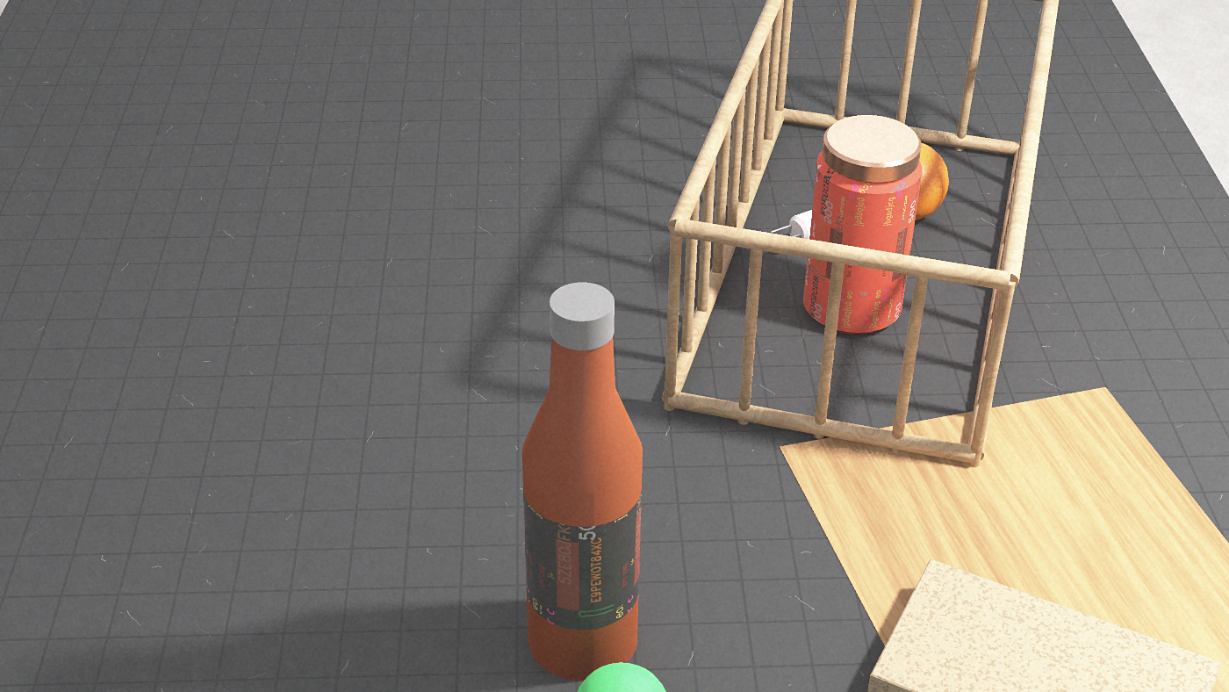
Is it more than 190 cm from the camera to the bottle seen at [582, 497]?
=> No
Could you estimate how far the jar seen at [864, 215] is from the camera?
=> ~106.2 cm
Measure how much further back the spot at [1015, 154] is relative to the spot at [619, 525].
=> ~46.6 cm
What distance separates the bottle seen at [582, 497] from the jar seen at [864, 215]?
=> ~34.6 cm
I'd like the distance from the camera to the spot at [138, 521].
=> ~98.2 cm
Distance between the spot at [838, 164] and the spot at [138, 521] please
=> ~48.0 cm
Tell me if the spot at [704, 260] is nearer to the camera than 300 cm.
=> Yes
